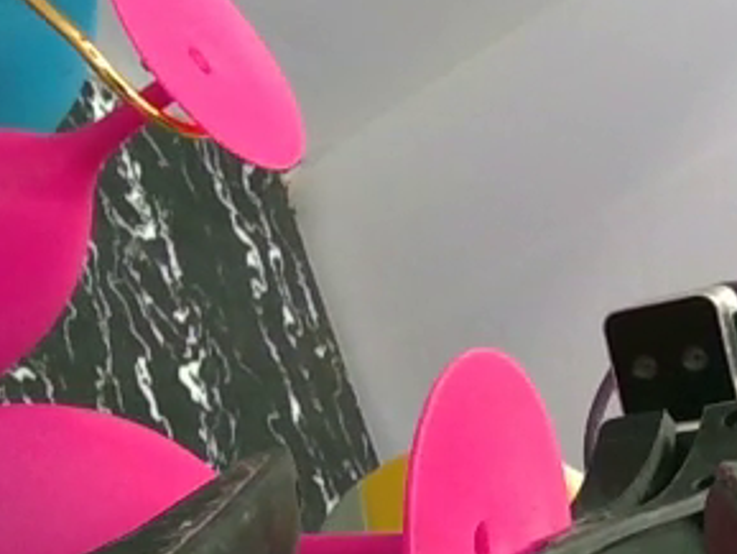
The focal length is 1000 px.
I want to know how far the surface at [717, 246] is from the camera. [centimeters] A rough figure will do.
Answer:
Its depth is about 87 cm.
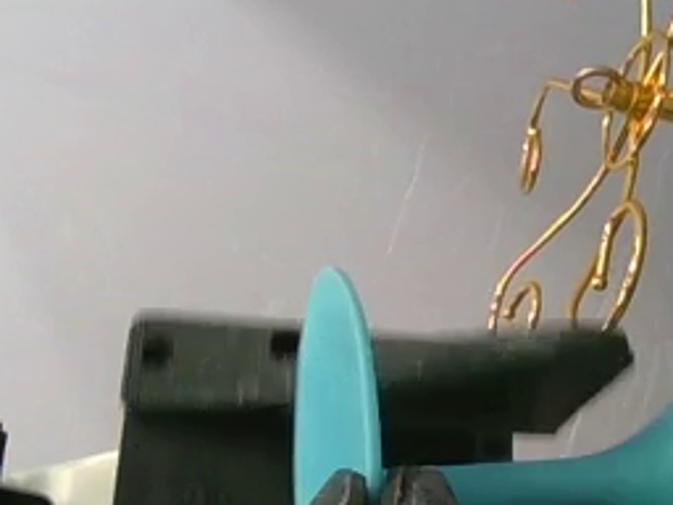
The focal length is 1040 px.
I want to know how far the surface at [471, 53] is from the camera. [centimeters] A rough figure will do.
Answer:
Its depth is about 87 cm.
